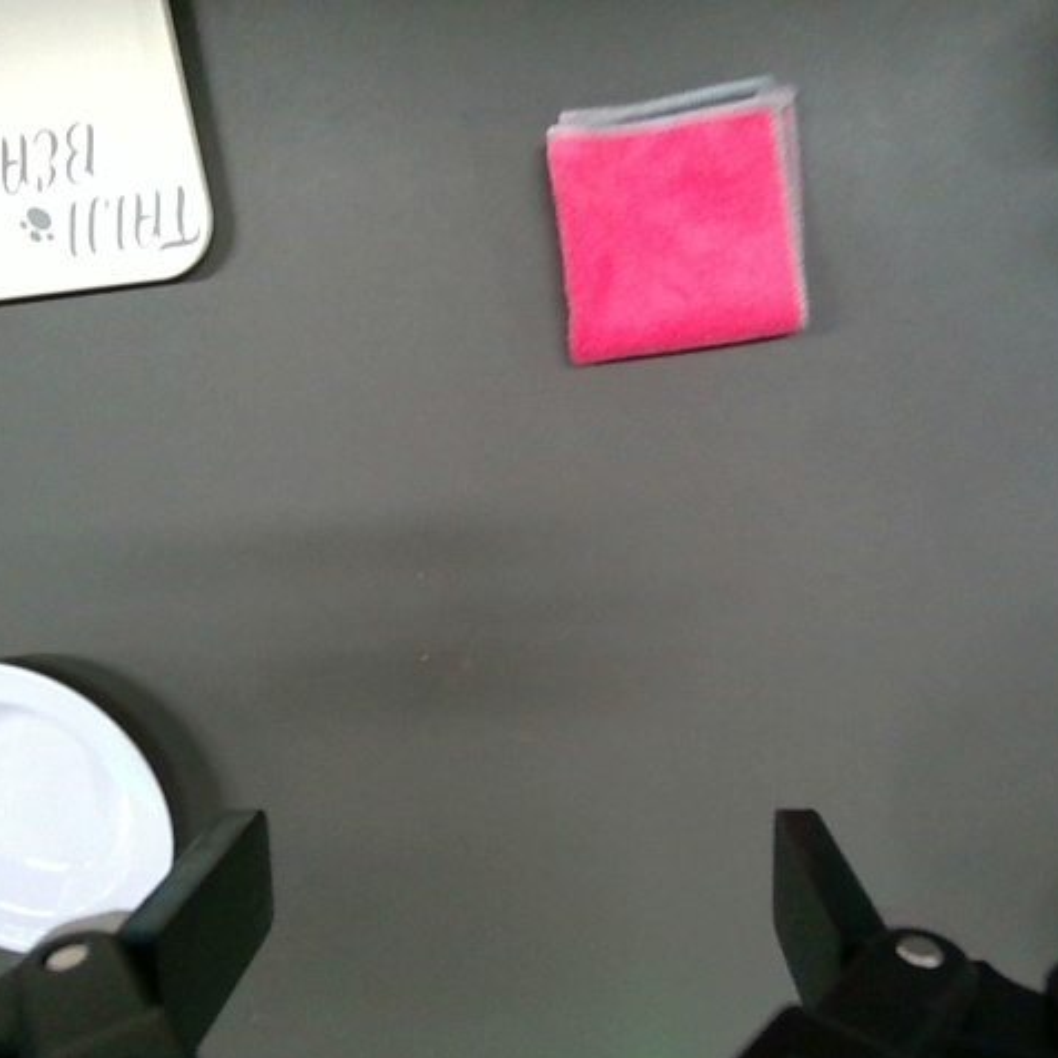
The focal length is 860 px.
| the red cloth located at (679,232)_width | 12 centimetres. |
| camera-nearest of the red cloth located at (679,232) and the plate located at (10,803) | The red cloth. |
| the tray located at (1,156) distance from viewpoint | 47 centimetres. |
